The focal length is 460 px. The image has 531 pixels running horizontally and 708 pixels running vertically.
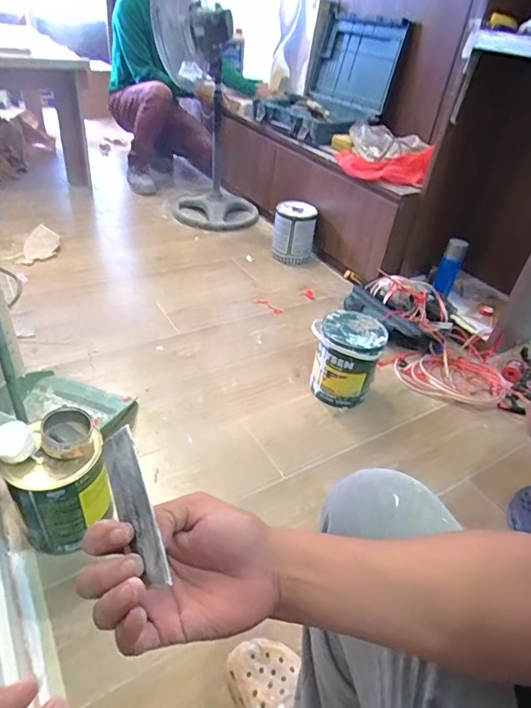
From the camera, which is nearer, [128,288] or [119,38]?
[128,288]

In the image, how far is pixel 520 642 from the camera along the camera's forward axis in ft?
1.00

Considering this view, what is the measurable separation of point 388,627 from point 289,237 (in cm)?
159.7

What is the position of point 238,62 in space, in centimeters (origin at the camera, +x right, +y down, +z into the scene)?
(-14.5, -153.5, 239.9)

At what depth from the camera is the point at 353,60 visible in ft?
6.38

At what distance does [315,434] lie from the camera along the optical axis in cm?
116.1

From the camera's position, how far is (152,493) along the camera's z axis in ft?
3.24

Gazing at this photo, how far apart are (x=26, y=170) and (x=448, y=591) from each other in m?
2.75

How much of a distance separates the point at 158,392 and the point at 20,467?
482 mm

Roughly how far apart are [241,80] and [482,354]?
1670 mm

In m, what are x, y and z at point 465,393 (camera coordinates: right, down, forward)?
(0.585, 0.117, 1.335)

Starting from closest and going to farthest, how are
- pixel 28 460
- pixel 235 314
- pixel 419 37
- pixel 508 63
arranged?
pixel 28 460
pixel 508 63
pixel 235 314
pixel 419 37

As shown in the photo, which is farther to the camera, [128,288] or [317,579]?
[128,288]

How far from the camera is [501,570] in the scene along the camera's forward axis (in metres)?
0.32

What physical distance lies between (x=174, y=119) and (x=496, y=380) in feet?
6.41

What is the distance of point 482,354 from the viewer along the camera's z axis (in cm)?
145.8

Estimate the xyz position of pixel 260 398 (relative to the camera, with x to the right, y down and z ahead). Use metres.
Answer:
(-0.012, 0.121, 1.231)

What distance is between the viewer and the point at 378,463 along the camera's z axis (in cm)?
113.1

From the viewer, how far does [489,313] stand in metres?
1.57

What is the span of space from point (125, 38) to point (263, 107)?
726 mm

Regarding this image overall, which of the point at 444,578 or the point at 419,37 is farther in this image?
the point at 419,37

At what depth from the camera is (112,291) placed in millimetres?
1587

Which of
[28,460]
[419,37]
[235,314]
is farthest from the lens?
[419,37]
